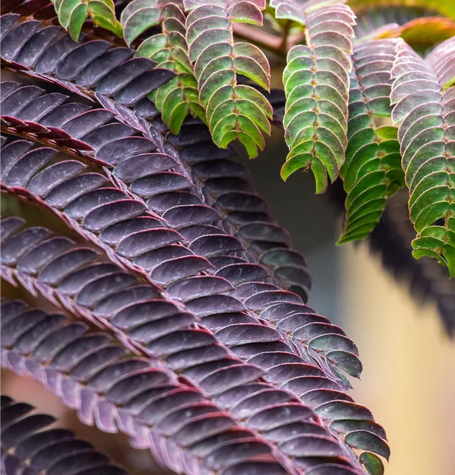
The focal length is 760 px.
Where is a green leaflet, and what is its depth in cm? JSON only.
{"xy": [369, 142], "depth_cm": 22.8}
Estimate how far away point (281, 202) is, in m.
0.315
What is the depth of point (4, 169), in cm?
20.0
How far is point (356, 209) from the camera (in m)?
0.233
